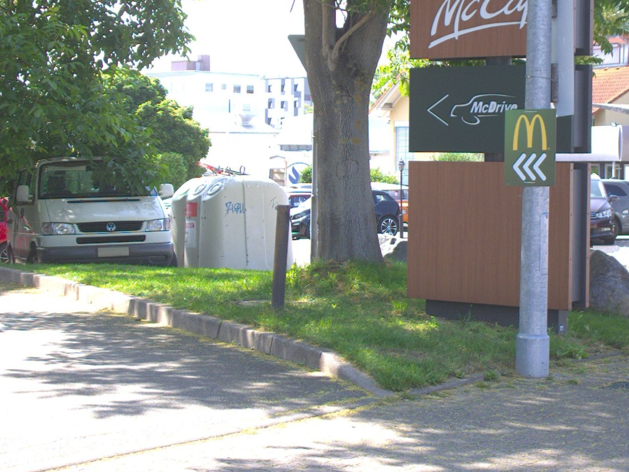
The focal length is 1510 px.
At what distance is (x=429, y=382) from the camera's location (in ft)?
30.5

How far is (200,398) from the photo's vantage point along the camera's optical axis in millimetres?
8760

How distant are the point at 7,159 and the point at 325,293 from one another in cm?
767

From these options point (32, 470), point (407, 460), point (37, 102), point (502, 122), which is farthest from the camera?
point (37, 102)

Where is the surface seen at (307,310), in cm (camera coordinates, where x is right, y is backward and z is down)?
(-6, -1184, 58)

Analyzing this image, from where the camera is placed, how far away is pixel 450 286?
468 inches

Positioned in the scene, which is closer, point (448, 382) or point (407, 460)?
point (407, 460)

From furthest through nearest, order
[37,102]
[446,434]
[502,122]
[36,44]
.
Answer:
[37,102] → [36,44] → [502,122] → [446,434]

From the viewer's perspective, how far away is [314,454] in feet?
24.2

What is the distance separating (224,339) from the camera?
11536mm

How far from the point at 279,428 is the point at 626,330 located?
4711mm

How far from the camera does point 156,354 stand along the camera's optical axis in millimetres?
10749

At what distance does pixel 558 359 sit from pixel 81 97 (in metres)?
12.3

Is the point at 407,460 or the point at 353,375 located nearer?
the point at 407,460

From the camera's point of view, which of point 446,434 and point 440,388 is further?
point 440,388

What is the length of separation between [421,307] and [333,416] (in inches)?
164

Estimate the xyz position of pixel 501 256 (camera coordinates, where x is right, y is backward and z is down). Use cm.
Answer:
(143, -1162, 15)

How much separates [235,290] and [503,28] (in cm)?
359

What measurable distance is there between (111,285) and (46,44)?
5687 millimetres

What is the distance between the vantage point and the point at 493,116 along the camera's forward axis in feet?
37.9

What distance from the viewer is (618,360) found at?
36.4 feet

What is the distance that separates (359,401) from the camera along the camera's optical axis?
28.9 ft

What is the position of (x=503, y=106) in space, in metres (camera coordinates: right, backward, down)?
(1.43, -11.47, -0.97)
